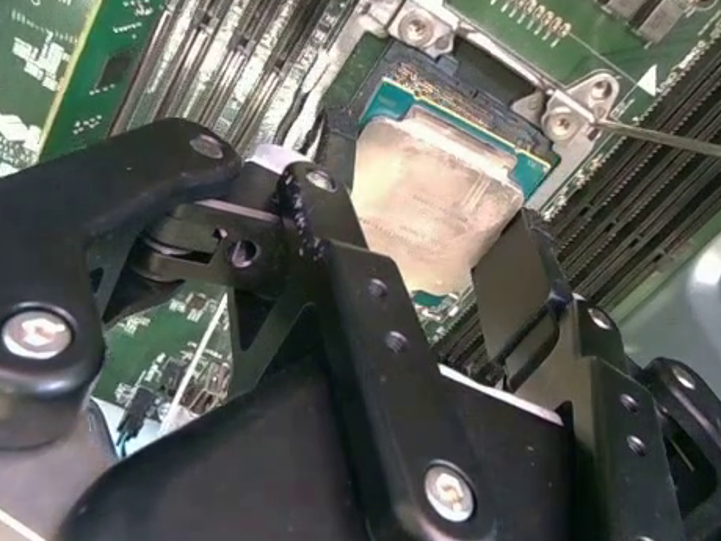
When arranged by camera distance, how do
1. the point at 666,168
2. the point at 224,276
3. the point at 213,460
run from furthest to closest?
the point at 666,168 > the point at 224,276 > the point at 213,460

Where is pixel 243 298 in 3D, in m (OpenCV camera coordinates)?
(-0.020, 0.005, 0.109)

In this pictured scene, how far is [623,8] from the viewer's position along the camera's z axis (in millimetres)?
141

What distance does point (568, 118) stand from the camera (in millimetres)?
157

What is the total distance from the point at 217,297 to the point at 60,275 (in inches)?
5.47

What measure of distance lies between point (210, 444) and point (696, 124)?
154mm

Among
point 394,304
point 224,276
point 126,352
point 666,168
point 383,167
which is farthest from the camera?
point 126,352

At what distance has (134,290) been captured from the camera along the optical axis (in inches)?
3.84

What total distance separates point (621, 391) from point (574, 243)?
0.097m

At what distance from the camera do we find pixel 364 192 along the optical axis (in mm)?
143

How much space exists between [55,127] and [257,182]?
0.057 meters

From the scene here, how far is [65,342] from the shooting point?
0.206ft

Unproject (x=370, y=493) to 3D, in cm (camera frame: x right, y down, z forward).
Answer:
(0.1, 2.2, 6.4)

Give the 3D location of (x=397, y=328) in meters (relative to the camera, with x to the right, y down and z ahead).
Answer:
(0.005, 0.007, 0.082)

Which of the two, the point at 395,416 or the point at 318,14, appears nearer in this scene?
the point at 395,416

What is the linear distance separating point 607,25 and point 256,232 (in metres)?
0.107

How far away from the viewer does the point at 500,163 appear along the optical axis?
142 millimetres

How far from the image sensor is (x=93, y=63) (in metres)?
0.134

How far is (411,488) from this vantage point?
61 millimetres

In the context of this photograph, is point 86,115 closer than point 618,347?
No

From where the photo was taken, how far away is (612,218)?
0.588ft

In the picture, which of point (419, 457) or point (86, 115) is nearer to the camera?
point (419, 457)

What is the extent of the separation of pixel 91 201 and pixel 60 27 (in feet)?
0.330
